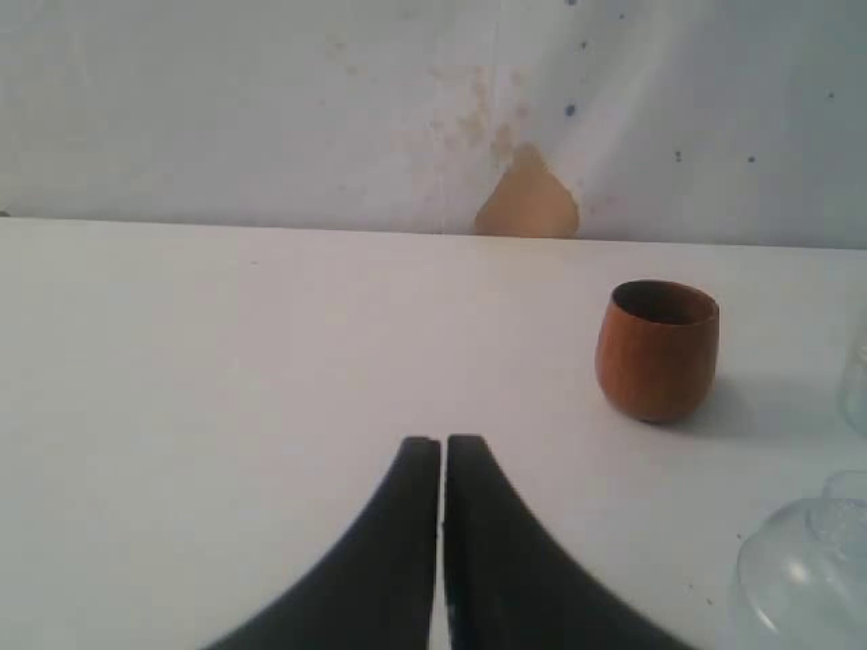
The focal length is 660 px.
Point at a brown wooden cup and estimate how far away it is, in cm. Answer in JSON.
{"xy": [657, 345], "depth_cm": 40.9}
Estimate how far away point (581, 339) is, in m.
0.543
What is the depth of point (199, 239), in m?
0.727
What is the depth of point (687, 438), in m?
0.430
